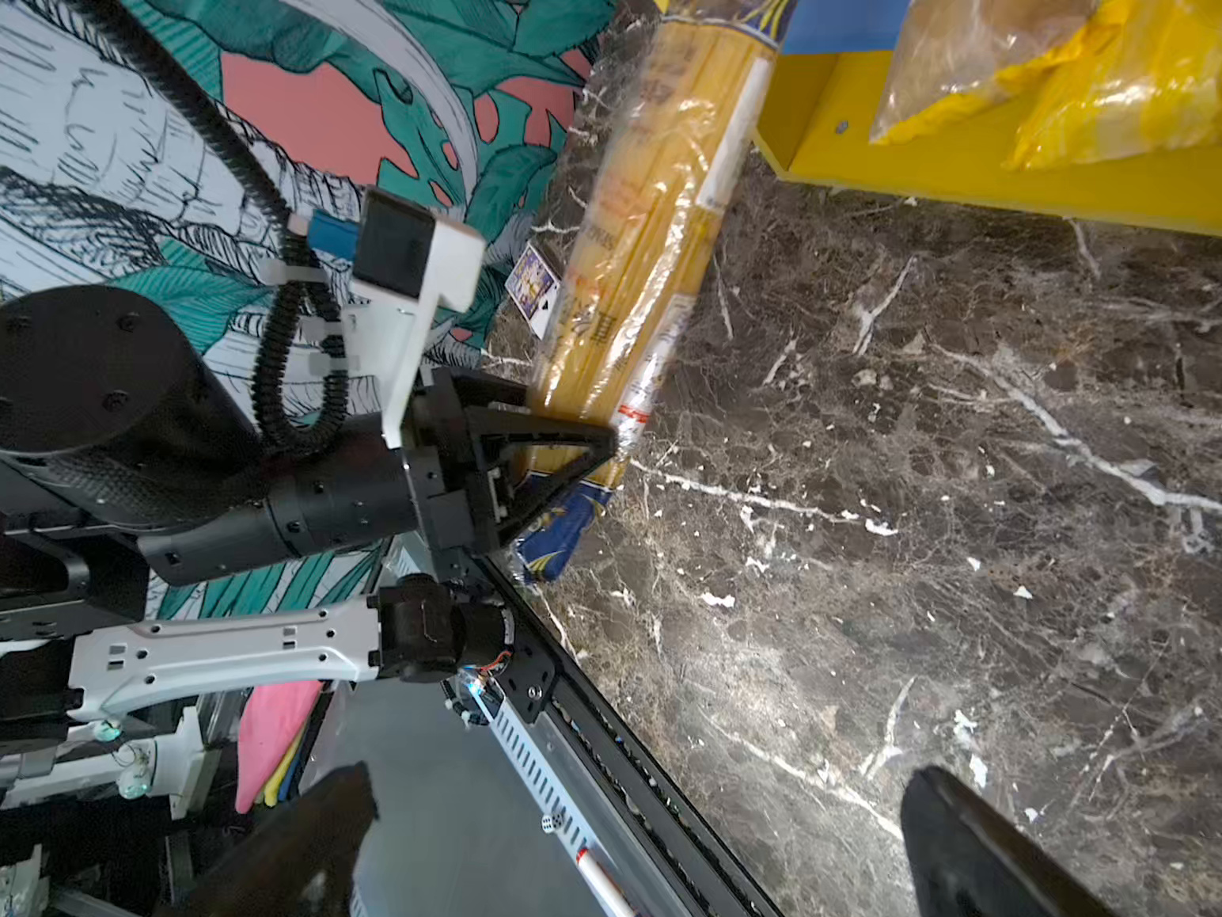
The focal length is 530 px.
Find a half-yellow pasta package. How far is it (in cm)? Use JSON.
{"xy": [678, 146], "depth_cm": 21.0}
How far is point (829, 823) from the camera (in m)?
0.355
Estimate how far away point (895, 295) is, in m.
0.380
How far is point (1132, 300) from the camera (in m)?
0.297
